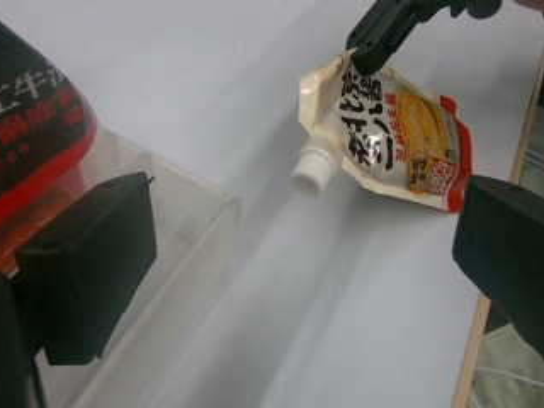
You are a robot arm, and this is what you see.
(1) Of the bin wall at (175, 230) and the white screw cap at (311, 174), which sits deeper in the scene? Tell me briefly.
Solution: Probably the bin wall.
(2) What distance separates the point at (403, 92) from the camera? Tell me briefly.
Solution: It's about 0.238m away.
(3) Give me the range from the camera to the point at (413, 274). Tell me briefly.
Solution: 0.234m.
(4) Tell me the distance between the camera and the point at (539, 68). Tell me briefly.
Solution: About 0.384m.
